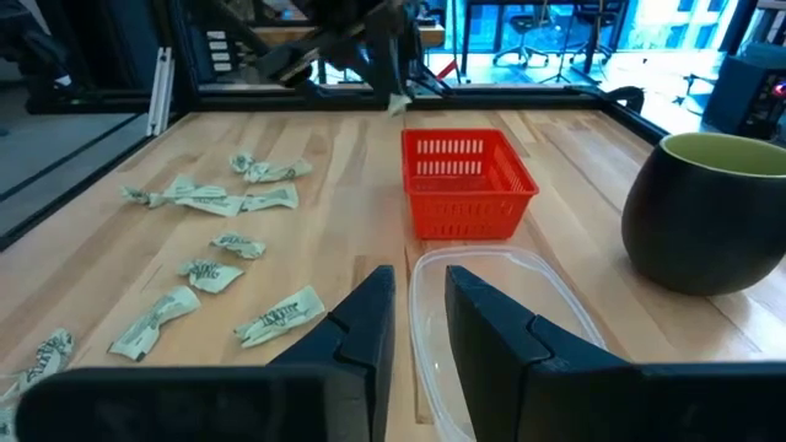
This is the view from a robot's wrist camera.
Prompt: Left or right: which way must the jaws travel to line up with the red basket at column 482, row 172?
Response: Right.

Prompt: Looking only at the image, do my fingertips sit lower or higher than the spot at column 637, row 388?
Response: Higher.

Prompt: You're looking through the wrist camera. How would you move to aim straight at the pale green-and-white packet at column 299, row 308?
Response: Left by 3.0 inches and down by 4.0 inches.

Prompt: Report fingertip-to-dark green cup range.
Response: 9.8 inches.

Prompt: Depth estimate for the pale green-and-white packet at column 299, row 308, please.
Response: 11.2 inches.

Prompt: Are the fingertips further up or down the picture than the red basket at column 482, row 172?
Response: Down.

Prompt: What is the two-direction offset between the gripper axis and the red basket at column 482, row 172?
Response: Right by 3.7 inches and down by 2.3 inches.

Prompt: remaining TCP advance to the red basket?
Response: 14.3 inches.

